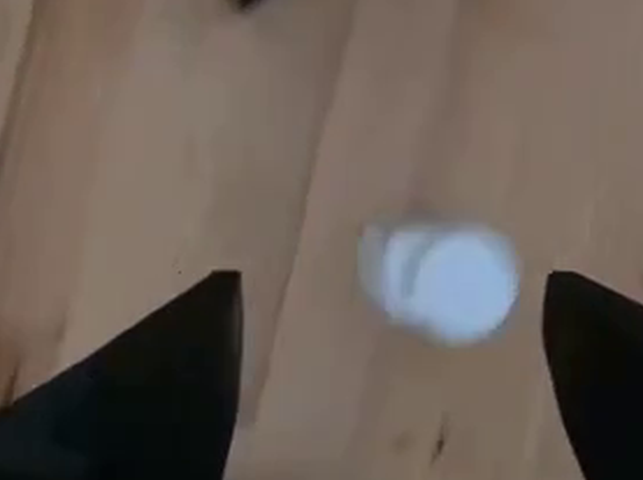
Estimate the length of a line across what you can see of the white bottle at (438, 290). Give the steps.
Real size ≈ 4.5 cm
Endpoints: (438, 221), (438, 339)
Size in the image = 339 − 221 = 118 px
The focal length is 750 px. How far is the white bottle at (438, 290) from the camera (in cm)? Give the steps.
Depth = focal length × real size / size in the image = 750 × 4.5 / 118 = 28.6 cm
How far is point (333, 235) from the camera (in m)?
0.351
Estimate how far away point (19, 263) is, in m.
0.328
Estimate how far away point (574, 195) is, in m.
0.371
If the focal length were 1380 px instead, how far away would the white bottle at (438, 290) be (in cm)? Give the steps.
Depth = focal length × real size / size in the image = 1380 × 4.5 / 118 = 52.6 cm
